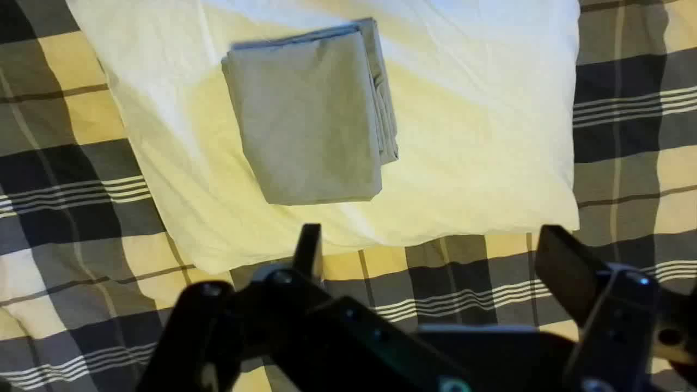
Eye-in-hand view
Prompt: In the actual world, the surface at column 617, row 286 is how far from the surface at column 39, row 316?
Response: 85.0 cm

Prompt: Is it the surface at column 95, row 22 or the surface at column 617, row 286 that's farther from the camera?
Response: the surface at column 95, row 22

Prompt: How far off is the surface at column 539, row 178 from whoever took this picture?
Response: 58.6 cm

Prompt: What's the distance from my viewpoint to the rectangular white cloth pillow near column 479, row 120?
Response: 53.4 cm

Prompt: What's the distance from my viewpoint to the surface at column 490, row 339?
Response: 9.3 cm

